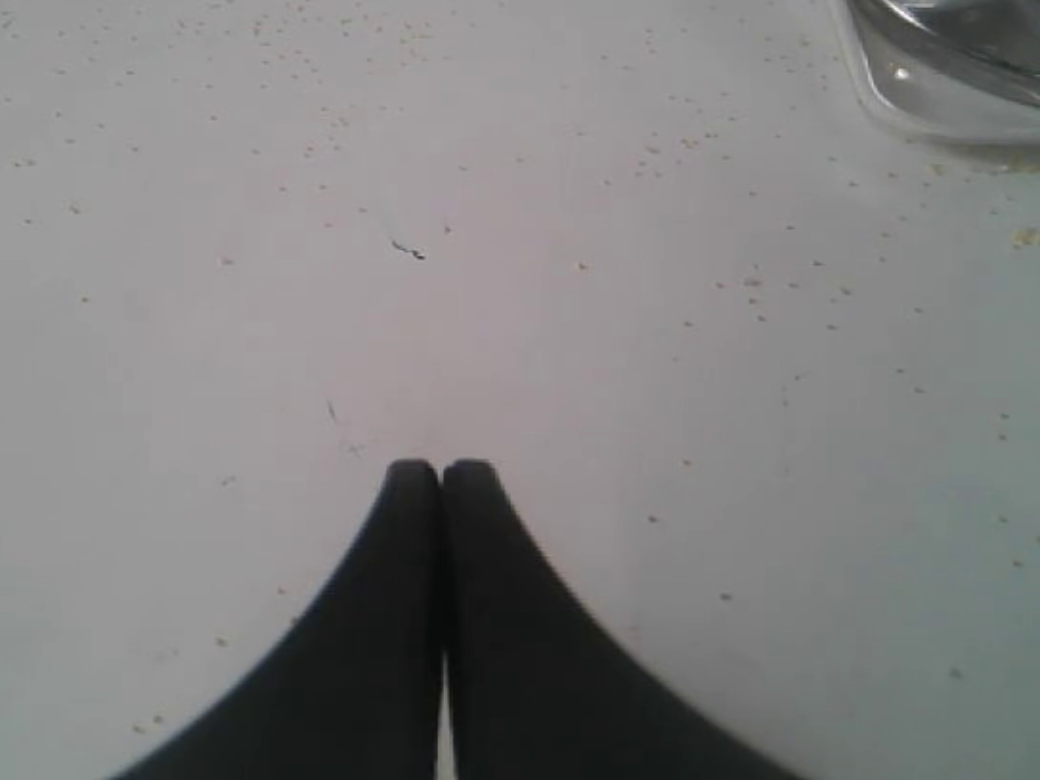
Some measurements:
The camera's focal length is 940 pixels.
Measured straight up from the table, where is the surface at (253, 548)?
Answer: Its height is 0.0 cm.
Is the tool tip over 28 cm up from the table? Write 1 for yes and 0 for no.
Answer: 0
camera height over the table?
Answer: The camera is at 22.6 cm.
